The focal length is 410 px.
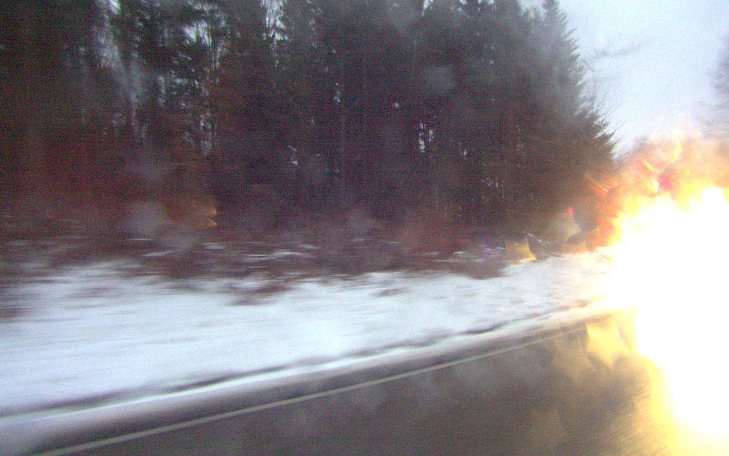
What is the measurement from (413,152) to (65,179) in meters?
25.3

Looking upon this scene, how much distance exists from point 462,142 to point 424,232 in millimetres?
12836

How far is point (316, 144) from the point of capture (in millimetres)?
37433

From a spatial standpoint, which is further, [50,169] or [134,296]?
[50,169]

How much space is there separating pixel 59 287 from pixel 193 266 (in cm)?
279

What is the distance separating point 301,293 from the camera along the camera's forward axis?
8662 millimetres

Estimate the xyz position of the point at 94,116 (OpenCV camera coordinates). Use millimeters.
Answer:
(-11579, -4591, 17870)

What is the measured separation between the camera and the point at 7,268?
664 centimetres

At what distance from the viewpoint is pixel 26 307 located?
236 inches

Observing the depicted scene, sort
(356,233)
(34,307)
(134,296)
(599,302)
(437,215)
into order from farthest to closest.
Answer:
(356,233) → (437,215) → (599,302) → (134,296) → (34,307)

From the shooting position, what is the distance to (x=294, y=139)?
2219 centimetres

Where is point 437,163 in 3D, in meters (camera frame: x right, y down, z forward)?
(4.11, -3.48, 22.88)

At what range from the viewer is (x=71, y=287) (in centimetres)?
870

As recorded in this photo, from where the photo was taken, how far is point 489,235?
2228 centimetres

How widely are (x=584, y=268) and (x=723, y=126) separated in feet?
157

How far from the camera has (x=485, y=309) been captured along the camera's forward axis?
28.1 ft

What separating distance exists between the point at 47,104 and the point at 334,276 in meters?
14.4

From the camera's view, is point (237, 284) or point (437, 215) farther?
point (437, 215)

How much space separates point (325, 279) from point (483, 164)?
1321 cm

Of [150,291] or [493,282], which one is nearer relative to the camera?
[150,291]

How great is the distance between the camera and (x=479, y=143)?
21685 millimetres

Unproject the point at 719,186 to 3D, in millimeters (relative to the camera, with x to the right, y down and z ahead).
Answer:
(39551, -4502, 45283)

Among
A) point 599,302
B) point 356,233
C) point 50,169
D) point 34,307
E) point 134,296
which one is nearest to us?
point 34,307
